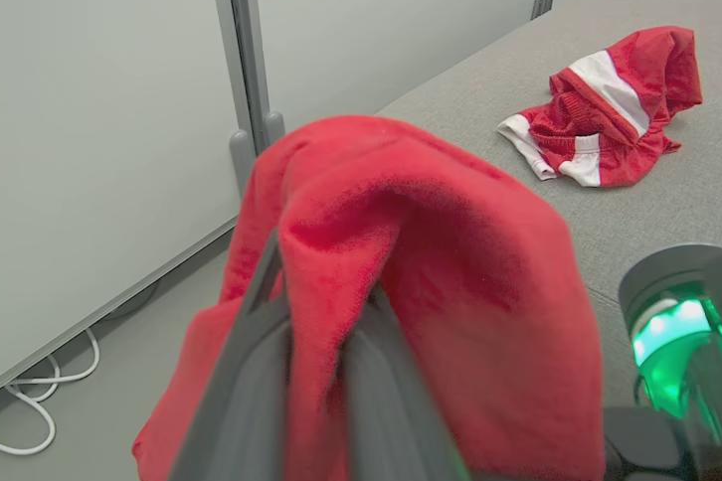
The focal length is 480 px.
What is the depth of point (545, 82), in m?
0.590
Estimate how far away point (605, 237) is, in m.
0.404
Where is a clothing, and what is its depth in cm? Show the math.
Location: (589, 136)
Edge pixels: (538, 174), (694, 47)
Size in the image = √((694 − 538)² + (174 − 47)²) = 201 px
True size ≈ 19.1 cm
Depth = focal length × true size ÷ size in the image = 480 × 19.1 ÷ 201 = 45.6 cm
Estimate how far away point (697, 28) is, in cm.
68.9
